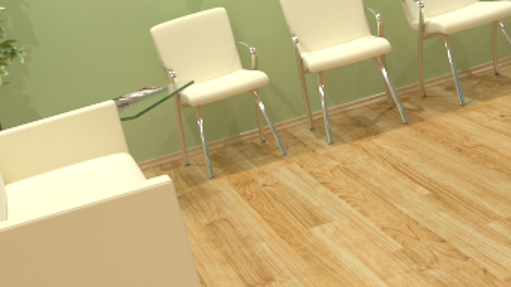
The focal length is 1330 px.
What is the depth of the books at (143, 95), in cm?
734.4
